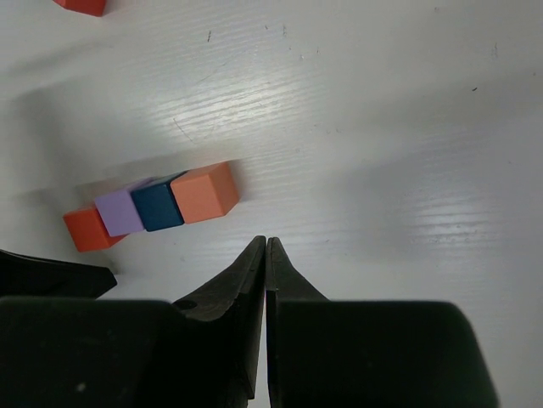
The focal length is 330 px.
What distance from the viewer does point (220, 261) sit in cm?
25.5

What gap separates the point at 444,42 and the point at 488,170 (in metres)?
0.08

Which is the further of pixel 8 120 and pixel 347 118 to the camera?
pixel 8 120

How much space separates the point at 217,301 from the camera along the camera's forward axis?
0.08m

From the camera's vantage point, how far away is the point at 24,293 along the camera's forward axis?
224mm

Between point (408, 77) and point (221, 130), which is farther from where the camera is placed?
point (221, 130)

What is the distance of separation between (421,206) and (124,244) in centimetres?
22.6

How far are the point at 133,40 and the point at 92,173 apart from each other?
104mm

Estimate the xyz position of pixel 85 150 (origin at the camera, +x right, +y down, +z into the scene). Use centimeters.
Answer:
(-14.5, -3.8, 24.6)

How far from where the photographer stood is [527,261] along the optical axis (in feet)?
0.68

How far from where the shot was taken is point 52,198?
268 mm

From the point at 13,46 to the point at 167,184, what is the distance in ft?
0.49

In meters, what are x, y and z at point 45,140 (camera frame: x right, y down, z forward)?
(-0.178, -0.046, 0.250)

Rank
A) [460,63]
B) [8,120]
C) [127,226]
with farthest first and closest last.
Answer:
[8,120] → [127,226] → [460,63]

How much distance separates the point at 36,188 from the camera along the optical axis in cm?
26.8

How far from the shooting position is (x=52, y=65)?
0.23m

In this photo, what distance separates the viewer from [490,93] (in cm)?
18.2

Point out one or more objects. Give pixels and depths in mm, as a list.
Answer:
- orange end block [204,191]: 204 mm
